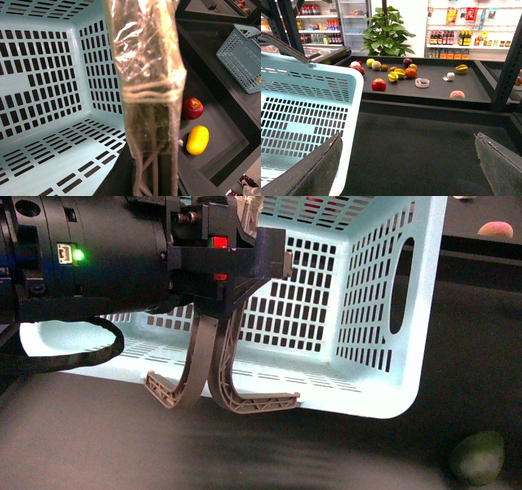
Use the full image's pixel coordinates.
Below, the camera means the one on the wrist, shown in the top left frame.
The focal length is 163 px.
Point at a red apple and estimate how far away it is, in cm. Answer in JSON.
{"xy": [192, 108], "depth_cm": 57.1}
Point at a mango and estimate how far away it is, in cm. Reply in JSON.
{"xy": [197, 140], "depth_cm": 52.5}
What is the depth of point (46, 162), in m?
0.243
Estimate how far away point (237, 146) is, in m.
0.635
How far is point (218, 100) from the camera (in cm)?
74.2
